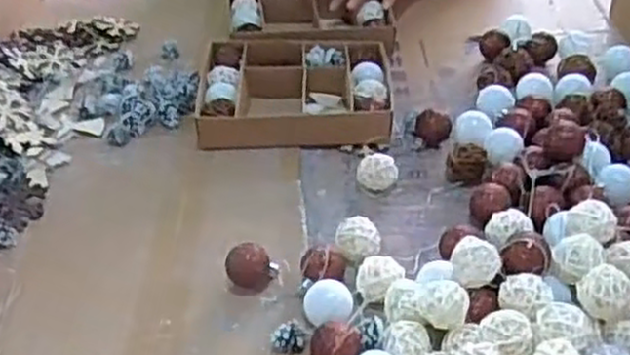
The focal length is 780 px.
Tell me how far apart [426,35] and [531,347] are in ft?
1.78

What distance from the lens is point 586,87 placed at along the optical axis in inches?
32.94

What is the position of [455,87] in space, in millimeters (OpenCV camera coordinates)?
(164, -105, 910)

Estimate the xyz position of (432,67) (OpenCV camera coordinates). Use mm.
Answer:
(141, -132, 941)

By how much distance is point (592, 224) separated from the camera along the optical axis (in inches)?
25.02

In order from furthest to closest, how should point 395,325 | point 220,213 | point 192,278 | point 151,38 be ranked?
point 151,38 → point 220,213 → point 192,278 → point 395,325

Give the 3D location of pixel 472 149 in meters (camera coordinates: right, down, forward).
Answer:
(0.152, -0.027, 0.758)

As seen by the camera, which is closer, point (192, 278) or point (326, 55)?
point (192, 278)

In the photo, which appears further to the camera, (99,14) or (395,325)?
(99,14)

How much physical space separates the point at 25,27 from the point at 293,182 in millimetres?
485

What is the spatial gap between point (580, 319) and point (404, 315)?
127 millimetres

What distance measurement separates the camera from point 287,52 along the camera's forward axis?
0.91 metres

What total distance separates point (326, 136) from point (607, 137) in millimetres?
280

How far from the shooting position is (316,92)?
873 mm

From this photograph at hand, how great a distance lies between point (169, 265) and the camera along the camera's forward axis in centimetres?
69.3

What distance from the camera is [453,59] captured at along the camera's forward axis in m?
0.95

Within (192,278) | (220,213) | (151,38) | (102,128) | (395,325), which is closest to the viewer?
(395,325)

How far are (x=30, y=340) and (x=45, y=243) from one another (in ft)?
0.40

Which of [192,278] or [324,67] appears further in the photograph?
[324,67]

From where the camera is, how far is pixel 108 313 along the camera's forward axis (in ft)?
2.13

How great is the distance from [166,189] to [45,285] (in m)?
0.15

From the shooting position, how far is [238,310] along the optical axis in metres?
0.64

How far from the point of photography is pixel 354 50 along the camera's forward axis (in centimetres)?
91.0
